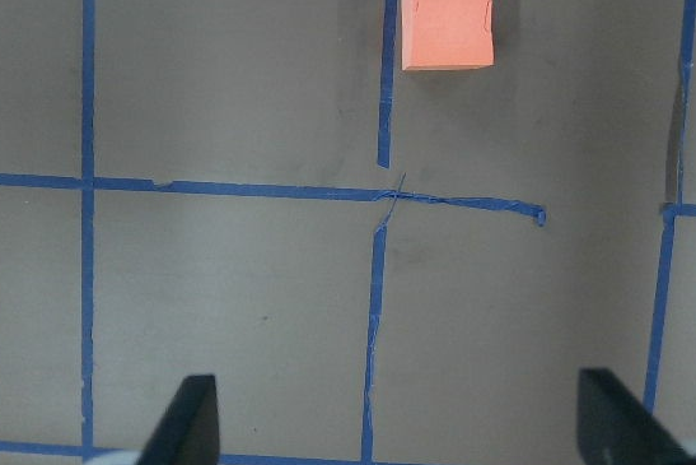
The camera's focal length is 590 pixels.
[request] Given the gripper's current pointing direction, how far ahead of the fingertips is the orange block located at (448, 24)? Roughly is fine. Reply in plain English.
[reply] The axial distance from the jaws to the orange block located at (448, 24) is 27 cm.
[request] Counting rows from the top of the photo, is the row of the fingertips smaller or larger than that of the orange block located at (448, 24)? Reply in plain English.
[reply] The row number is larger for the fingertips.
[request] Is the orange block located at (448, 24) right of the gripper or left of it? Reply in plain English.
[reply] With the gripper as reference, the orange block located at (448, 24) sits to the right.
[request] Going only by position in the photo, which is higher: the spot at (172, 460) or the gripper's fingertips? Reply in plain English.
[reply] In the photo, the gripper's fingertips appear higher than the spot at (172, 460).
